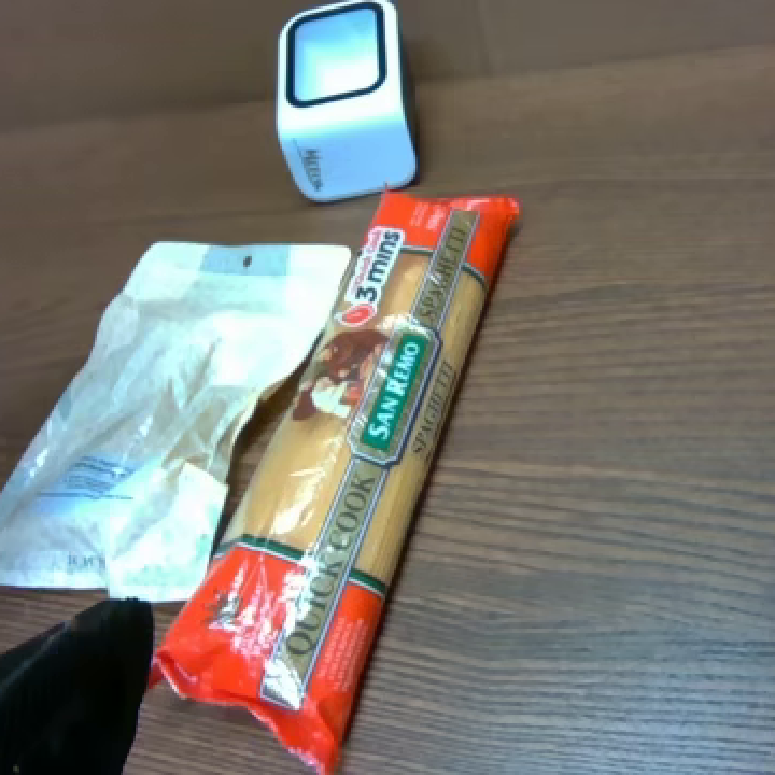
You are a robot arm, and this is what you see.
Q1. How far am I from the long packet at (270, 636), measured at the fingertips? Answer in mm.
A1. 197 millimeters.

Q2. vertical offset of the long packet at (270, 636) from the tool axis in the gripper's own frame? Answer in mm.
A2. Down: 125 millimeters.

